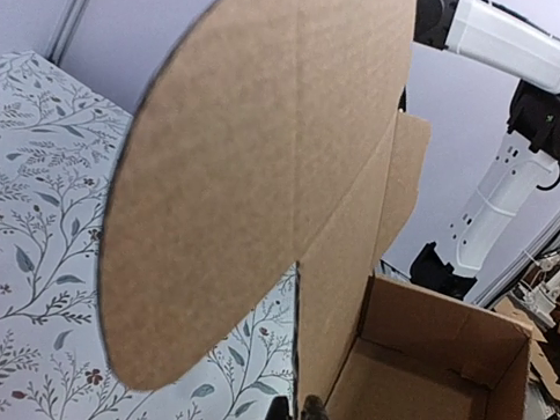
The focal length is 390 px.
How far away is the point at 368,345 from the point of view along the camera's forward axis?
0.754 ft

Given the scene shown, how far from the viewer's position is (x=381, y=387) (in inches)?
8.31

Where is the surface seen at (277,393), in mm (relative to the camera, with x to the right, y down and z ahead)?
(-4, 176, 351)

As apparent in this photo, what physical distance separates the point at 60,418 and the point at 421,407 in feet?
0.770

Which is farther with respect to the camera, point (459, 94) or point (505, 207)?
point (459, 94)

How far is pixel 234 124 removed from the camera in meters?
0.048

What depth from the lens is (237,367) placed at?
35.3cm

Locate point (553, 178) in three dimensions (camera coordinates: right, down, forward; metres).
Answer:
(0.339, -0.039, 0.408)

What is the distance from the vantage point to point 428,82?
61.8 centimetres

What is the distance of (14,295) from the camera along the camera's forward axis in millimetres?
264

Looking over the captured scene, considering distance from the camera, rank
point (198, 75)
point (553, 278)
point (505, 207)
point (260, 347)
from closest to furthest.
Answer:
point (198, 75) → point (260, 347) → point (505, 207) → point (553, 278)

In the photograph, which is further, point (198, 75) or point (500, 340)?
point (500, 340)

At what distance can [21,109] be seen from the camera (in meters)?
0.455

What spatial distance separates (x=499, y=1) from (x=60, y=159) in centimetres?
71.2

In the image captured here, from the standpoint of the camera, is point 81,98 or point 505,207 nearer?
point 505,207

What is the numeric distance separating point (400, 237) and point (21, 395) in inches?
26.31

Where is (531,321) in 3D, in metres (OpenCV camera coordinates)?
(0.781, 0.348, 1.024)

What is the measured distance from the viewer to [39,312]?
10.62 inches

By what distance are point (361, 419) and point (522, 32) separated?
0.350 meters

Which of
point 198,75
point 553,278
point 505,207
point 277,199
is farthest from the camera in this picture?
point 553,278

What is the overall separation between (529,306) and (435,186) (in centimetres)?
80.8

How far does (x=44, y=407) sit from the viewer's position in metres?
0.214
